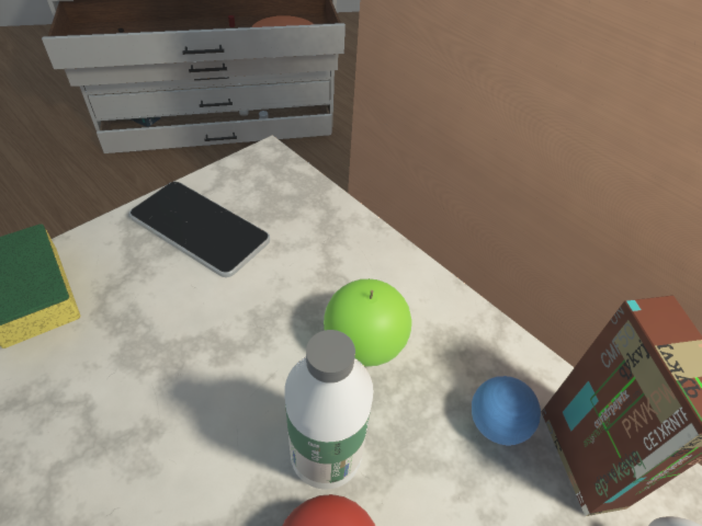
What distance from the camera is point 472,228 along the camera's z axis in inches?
30.22

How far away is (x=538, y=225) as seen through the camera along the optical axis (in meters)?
0.673

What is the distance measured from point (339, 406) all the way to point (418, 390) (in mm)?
172

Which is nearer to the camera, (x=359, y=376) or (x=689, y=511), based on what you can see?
(x=359, y=376)

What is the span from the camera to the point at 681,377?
1.025 ft

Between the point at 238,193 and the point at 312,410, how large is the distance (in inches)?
14.88

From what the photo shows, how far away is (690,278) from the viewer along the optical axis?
55.5 centimetres

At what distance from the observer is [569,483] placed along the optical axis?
0.438 m

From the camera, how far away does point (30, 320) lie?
484 millimetres

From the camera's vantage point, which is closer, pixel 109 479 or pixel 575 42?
pixel 109 479

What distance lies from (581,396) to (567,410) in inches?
1.13

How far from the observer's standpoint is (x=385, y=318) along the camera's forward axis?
1.483 ft

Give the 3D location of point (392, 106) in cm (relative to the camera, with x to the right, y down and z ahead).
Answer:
(6.0, -22.7, 76.5)

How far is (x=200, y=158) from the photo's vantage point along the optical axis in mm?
2022

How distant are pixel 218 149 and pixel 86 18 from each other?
1.984 feet

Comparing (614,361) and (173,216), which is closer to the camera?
(614,361)

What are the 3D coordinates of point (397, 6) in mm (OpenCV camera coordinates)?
(59, -325, 664)
